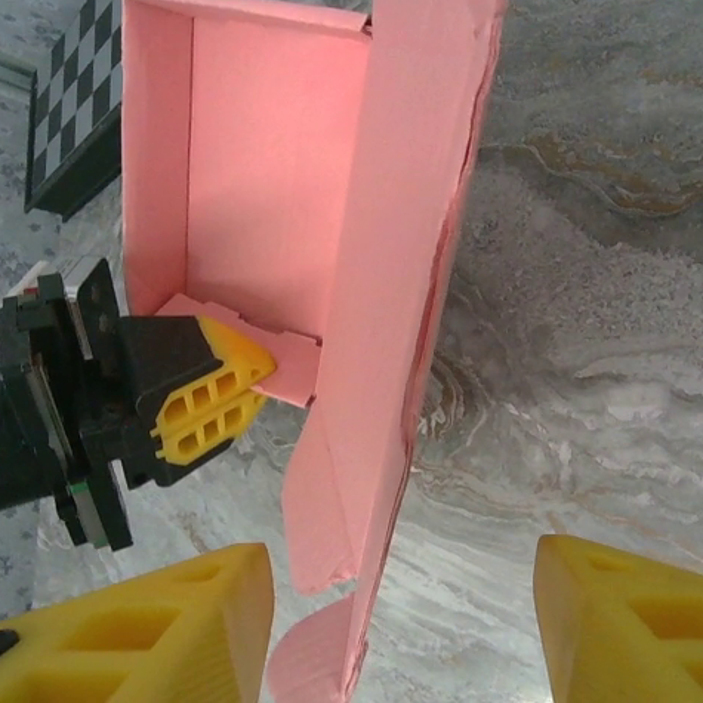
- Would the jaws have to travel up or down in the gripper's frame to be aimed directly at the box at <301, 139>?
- up
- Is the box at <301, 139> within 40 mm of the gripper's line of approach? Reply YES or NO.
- NO
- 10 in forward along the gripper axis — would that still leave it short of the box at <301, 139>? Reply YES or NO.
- NO
